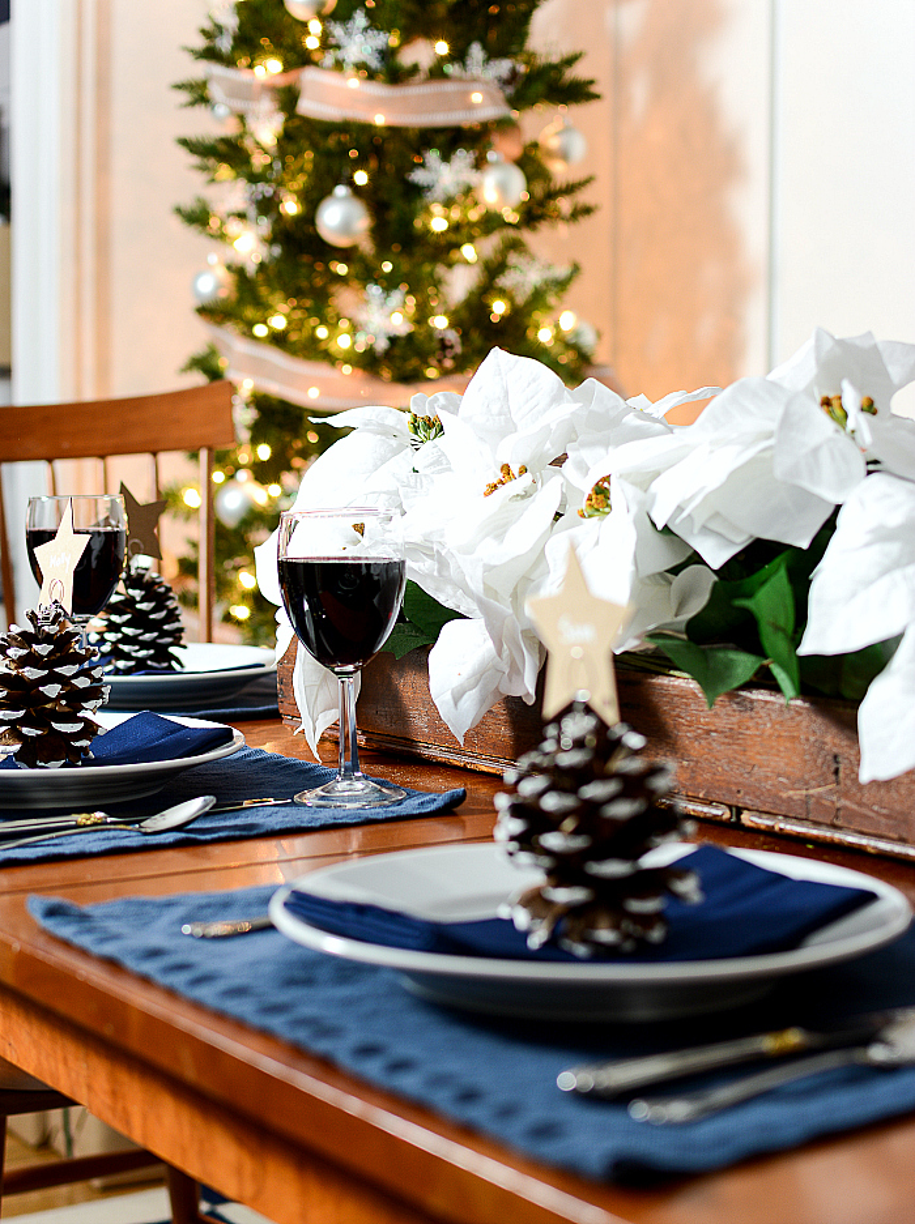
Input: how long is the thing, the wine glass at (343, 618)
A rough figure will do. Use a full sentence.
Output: Physically, the wine glass at (343, 618) is about 16 centimeters in length.
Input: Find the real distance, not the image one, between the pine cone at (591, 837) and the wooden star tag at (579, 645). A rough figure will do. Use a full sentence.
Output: distance from the pine cone at (591, 837) to the wooden star tag at (579, 645) is roughly 10 centimeters
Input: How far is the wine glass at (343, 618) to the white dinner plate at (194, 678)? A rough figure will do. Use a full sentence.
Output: distance from the wine glass at (343, 618) to the white dinner plate at (194, 678) is roughly 40 centimeters
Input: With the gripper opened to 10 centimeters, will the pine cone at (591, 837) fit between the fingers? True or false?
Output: True.
